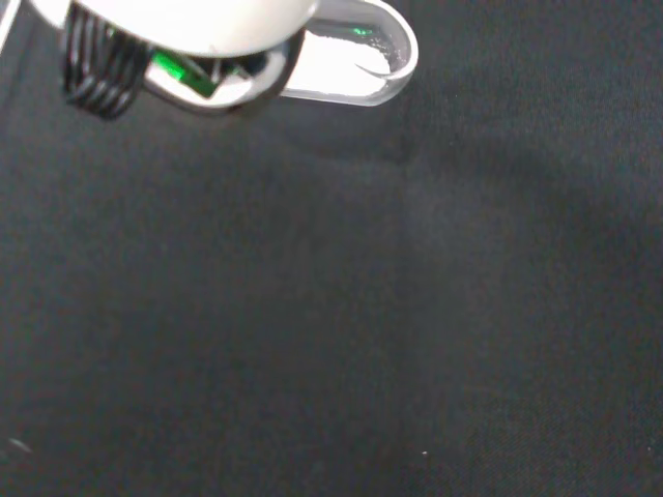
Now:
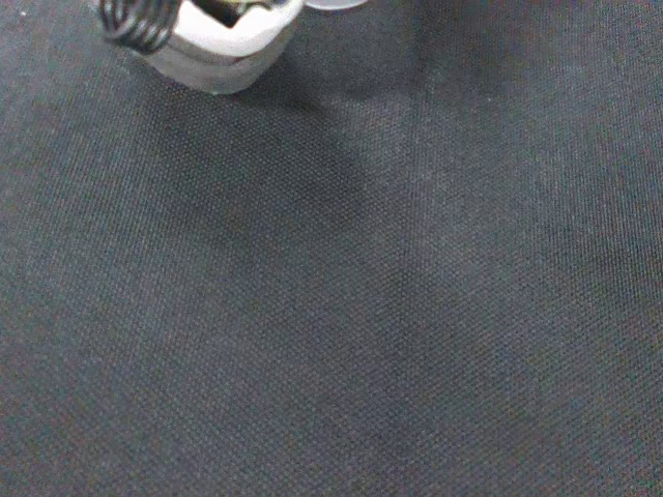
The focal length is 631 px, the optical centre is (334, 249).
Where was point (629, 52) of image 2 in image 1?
[539, 105]
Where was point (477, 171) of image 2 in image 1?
[443, 187]
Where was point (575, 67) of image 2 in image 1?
[504, 118]
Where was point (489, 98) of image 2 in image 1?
[450, 142]
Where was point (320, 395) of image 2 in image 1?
[359, 316]
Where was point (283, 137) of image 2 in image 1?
[327, 173]
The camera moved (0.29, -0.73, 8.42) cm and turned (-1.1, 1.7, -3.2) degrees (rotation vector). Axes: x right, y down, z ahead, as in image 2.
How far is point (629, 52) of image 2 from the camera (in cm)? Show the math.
Match in image 1: (539, 105)
Lens distortion: small
Corrected for the turn = (539, 105) rotated by (1.1, -1.7, 3.2) degrees = (527, 105)
Disparity in x = 527 - 629 = -102 px
Pixels from centre = 527 - 334 = 193 px
Depth = (focal length * move right - pixels from centre * move ahead) / disparity = (631 * 0.29 - 193 * 8.42) / (-102) = (182.99 - 1625.06) / (-102) = -1442.07 / (-102) = 14.1 cm
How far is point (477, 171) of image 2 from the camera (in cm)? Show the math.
Match in image 1: (443, 187)
Lens distortion: small
Corrected for the turn = (443, 187) rotated by (1.1, -1.7, 3.2) degrees = (428, 181)
Disparity in x = 428 - 477 = -49 px
Pixels from centre = 428 - 334 = 94 px
Depth = (focal length * move right - pixels from centre * move ahead) / disparity = (631 * 0.29 - 94 * 8.42) / (-49) = (182.99 - 791.48) / (-49) = -608.49 / (-49) = 12.4 cm
